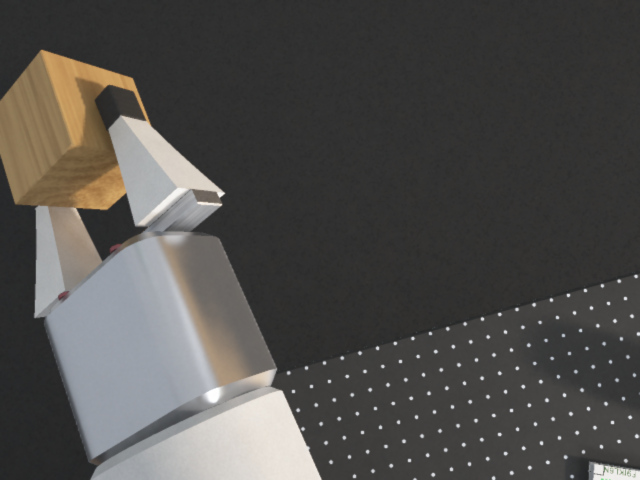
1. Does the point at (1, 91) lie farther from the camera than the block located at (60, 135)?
yep
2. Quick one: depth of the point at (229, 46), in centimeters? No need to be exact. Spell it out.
one hundred twenty-nine centimetres
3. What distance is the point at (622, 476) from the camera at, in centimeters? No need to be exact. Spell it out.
fifty-four centimetres
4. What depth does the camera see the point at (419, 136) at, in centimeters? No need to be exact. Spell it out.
one hundred twenty-five centimetres
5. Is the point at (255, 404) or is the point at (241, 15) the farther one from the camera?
the point at (241, 15)
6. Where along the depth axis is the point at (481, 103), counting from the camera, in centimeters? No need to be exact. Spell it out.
one hundred twenty-seven centimetres
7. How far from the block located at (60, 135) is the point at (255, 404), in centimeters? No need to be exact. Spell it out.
twelve centimetres
